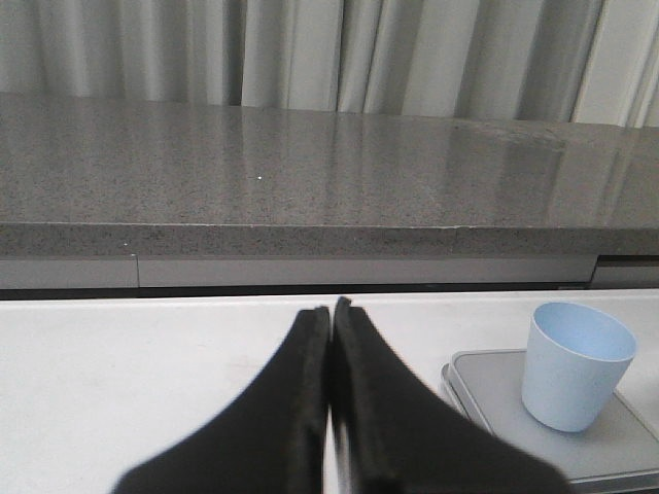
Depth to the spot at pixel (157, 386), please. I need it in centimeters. It's about 46.4 centimeters away.
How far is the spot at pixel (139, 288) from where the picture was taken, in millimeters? 594 millimeters.
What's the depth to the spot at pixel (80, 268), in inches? Maybe 22.4 inches.
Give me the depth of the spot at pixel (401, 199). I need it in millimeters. The depth is 677 millimeters.
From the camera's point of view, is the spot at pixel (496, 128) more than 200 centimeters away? No
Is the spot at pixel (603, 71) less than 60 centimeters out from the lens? No
